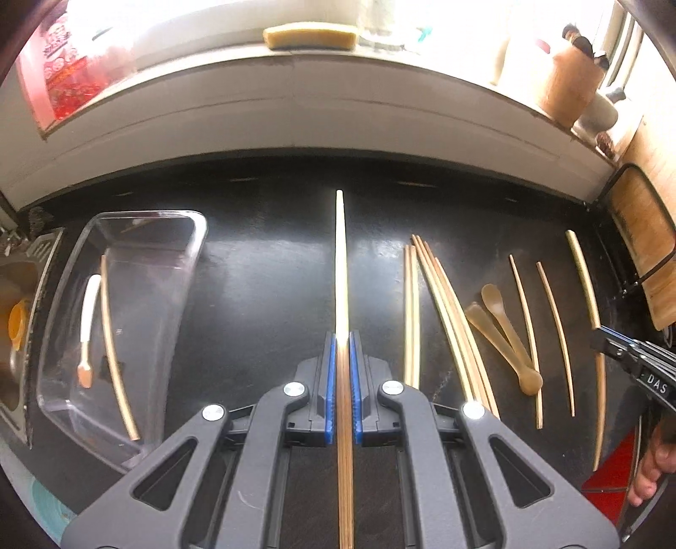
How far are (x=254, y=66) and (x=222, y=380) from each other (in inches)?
13.06

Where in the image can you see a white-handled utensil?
(88,320)

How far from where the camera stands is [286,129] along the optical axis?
28.6cm

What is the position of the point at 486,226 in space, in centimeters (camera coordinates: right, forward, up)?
(22.7, 35.0, 7.8)

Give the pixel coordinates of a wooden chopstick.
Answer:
(340, 270)

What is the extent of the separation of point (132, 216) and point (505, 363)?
1.596 feet

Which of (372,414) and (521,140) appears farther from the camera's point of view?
(521,140)

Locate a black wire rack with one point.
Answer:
(646, 249)

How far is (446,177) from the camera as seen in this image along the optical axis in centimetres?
36.8

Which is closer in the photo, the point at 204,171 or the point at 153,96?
the point at 153,96

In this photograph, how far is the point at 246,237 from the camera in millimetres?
301

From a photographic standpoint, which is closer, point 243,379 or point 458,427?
point 458,427

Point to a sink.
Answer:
(16, 338)

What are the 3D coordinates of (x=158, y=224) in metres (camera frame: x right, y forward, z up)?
(-0.221, 0.258, 0.064)

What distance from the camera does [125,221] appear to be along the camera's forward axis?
0.805 feet

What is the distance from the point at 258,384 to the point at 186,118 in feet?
1.08

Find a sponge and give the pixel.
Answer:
(310,37)

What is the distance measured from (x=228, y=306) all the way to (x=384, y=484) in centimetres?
24.6

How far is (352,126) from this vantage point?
0.29 metres

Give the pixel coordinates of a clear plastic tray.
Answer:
(190, 270)

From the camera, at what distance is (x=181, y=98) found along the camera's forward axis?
0.705ft

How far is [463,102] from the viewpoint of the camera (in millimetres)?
251

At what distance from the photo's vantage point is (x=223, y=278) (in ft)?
0.89
